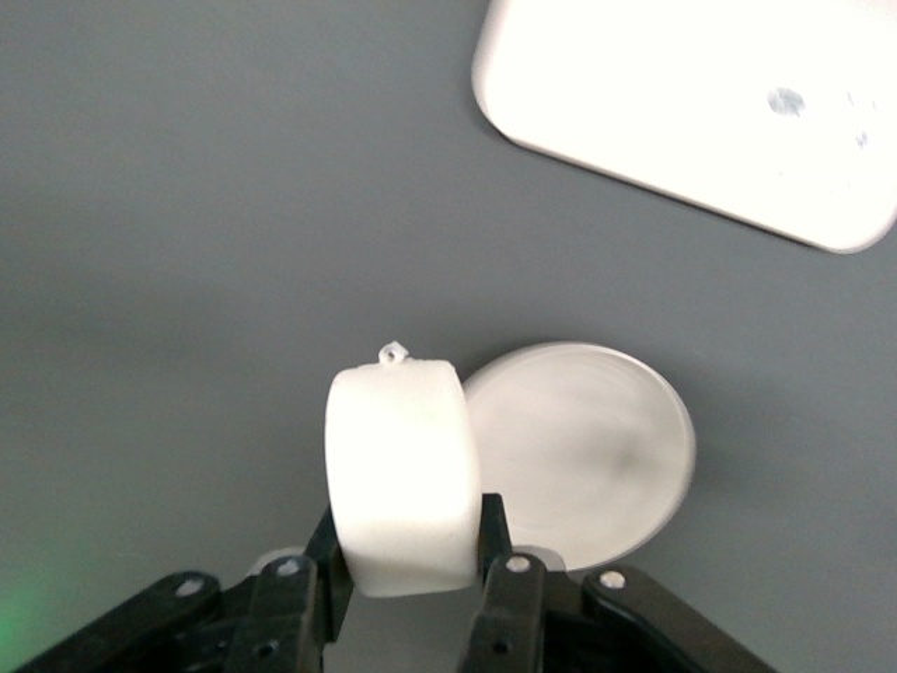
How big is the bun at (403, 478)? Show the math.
Real span ≈ 6.9 cm
Endpoints: (388, 344), (416, 593)
Span in the image = √((416 - 388)² + (593 - 344)²) = 251 px
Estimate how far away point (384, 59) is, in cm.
34.5
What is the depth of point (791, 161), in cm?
36.5
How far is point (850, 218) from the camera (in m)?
0.379
